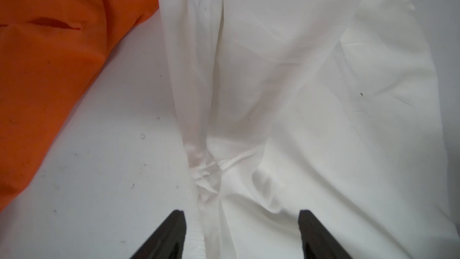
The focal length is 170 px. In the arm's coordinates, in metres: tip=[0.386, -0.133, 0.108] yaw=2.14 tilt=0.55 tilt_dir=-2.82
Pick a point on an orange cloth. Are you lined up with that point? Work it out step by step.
Orange cloth: at (69, 12)
Where the gripper would land: (231, 175)
Error right in the image ~ -0.131 m
Error up in the image ~ 0.133 m
Image right, in the arm's axes = (cos(yaw), sin(yaw)) = (cos(2.14), sin(2.14)) = (-0.539, 0.842)
Image up, in the arm's axes = (-sin(yaw), cos(yaw)) = (-0.842, -0.539)
Move = error right * image right + error up * image up = -0.131 * (-0.539, 0.842) + 0.133 * (-0.842, -0.539) = (-0.041, -0.182) m
New position = tip + move = (0.386, -0.133) + (-0.041, -0.182) = (0.345, -0.315) m
Length of the move = sqrt((-0.041)**2 + (-0.182)**2) = 0.187 m
Lined up (within 0.02 m)? 0.187 >= 0.02, so no
